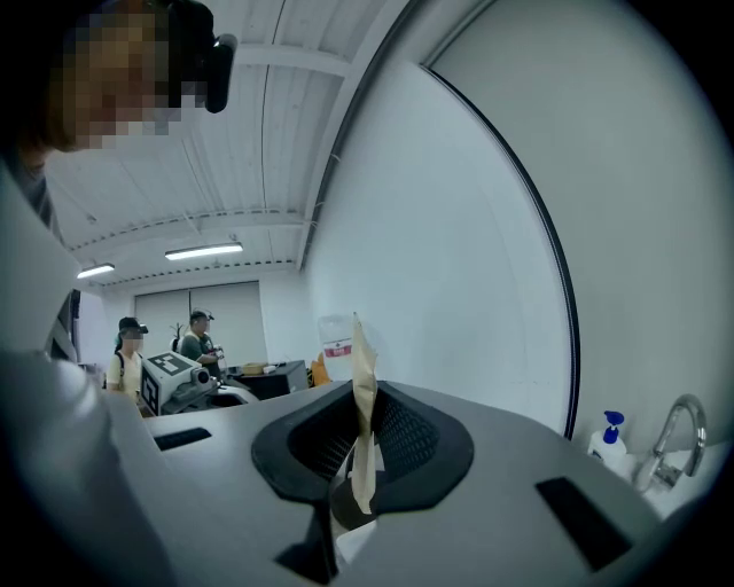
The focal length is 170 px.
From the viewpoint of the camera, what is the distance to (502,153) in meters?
0.310

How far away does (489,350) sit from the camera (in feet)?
1.377

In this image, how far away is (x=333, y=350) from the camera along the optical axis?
3.270 feet

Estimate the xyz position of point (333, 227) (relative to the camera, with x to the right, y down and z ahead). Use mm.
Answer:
(-334, -621, 1579)

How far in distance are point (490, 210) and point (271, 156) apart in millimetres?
1813

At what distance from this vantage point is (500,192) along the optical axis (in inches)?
13.58

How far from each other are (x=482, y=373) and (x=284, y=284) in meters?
3.725

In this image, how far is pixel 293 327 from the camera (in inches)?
132.27

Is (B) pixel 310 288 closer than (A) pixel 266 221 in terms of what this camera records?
No

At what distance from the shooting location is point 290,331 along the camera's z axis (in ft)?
10.925

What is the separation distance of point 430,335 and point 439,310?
11.1 centimetres

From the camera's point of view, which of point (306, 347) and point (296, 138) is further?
point (306, 347)

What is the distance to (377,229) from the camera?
0.894 m

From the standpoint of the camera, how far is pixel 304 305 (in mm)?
3533

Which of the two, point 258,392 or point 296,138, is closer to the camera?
point 258,392

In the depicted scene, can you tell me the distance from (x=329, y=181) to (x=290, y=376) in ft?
5.847

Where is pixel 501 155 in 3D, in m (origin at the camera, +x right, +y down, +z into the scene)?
(0.351, -0.360, 0.314)
